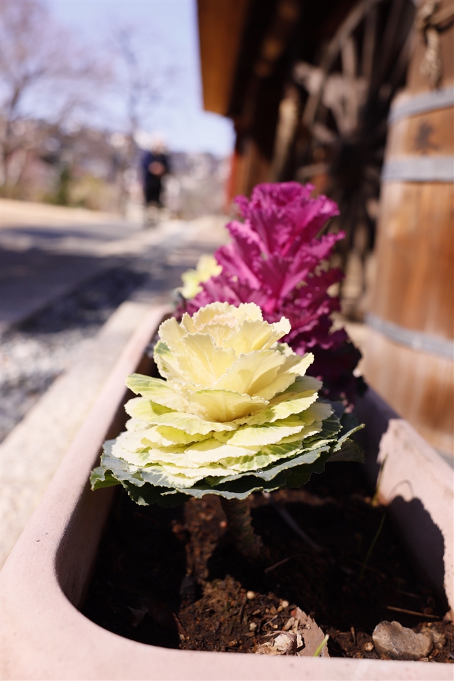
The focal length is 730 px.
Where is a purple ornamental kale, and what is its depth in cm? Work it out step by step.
Location: (286, 276)
Edge pixels: (254, 190), (347, 400)
Size in pixels = sqrt((347 - 254)**2 + (400 - 190)**2) = 230 px
Actual size ~ 19.4 cm
Distance from the camera = focal length * actual size / size in pixels = 730 * 19.4 / 230 = 61.6 cm
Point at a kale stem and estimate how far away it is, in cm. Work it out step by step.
Location: (242, 528)
Edge pixels: (230, 499), (256, 560)
Size in pixels = sqrt((256 - 230)**2 + (560 - 499)**2) = 66 px
Actual size ~ 4.8 cm
Distance from the camera = focal length * actual size / size in pixels = 730 * 4.8 / 66 = 53.1 cm
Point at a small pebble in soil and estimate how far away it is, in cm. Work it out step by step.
Location: (401, 642)
Edge pixels: (372, 633), (430, 650)
Size in pixels = sqrt((430 - 372)**2 + (650 - 633)**2) = 60 px
Actual size ~ 3.9 cm
Distance from the camera = focal length * actual size / size in pixels = 730 * 3.9 / 60 = 47.5 cm
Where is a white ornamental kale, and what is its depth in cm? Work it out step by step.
Location: (224, 413)
Edge pixels: (106, 447), (320, 386)
Size in pixels = sqrt((320 - 106)**2 + (447 - 386)**2) = 223 px
Actual size ~ 14.3 cm
Distance from the camera = focal length * actual size / size in pixels = 730 * 14.3 / 223 = 46.8 cm
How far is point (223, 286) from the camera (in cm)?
61.2
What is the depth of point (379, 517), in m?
0.639
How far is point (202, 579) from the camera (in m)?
0.551
